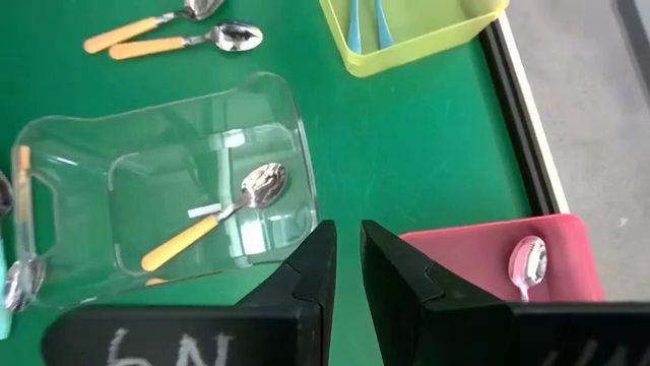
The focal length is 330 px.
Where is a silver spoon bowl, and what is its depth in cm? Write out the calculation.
Position in the image: (528, 260)
Endpoints: (508, 268), (545, 268)
Apparent size = 545 - 508 = 37 px
Real size ≈ 3.7 cm
Distance = focal length * real size / apparent size = 330 * 3.7 / 37 = 33.0 cm
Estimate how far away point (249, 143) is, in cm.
39.7
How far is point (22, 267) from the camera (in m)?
0.366
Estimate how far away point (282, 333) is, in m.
0.034
